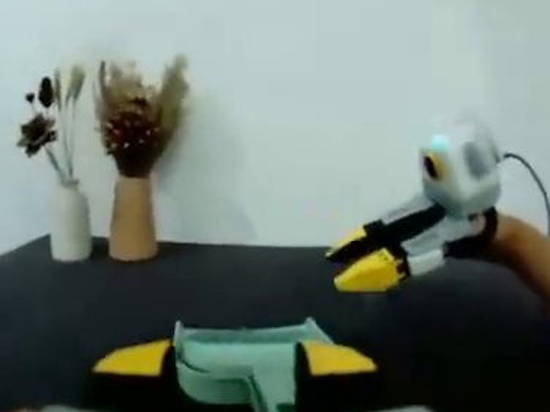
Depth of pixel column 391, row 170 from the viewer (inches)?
27.7 inches
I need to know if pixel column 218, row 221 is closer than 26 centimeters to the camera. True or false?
false
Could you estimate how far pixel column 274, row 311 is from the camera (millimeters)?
351 millimeters
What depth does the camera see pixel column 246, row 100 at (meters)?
0.616 meters
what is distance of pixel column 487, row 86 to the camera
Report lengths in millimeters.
737 millimeters
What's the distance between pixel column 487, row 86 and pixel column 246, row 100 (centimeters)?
75.9 centimeters
